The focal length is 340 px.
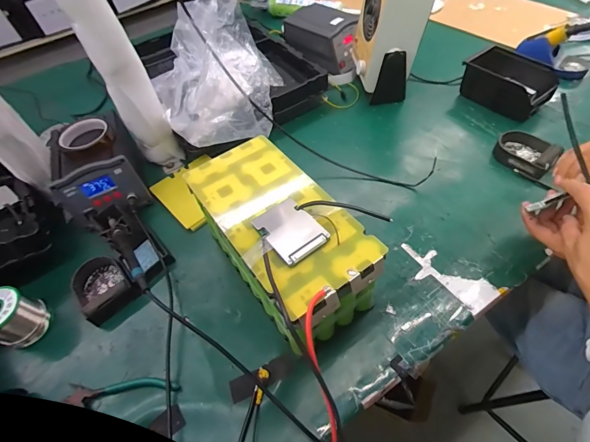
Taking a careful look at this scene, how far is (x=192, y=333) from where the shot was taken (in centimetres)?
49.1

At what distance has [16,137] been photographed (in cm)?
53.0

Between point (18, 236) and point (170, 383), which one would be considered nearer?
point (170, 383)

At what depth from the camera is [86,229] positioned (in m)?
0.627

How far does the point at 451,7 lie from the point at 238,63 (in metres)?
0.710

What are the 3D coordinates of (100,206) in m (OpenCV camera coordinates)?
(-0.337, -0.025, 0.593)

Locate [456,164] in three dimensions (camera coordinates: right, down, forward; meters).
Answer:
(0.311, -0.109, 0.640)

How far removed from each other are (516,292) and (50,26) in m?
2.908

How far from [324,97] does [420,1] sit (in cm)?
26.5

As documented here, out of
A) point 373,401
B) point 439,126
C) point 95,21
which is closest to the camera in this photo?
point 373,401

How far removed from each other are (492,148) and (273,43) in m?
0.575

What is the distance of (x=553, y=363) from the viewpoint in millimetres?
605

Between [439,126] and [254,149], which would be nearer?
[254,149]

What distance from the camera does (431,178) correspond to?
62.1 cm

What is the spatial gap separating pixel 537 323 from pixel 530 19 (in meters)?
0.812

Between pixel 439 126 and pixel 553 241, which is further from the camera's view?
pixel 439 126

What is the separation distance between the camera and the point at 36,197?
590 mm

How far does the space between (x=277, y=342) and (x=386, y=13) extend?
602 mm

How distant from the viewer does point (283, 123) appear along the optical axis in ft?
2.431

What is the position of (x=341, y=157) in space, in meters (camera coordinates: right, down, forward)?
(0.097, -0.129, 0.682)

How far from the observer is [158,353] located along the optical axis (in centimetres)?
48.2

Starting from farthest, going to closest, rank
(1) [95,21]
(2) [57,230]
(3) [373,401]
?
(2) [57,230] → (1) [95,21] → (3) [373,401]

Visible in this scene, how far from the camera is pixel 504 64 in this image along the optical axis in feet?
2.346
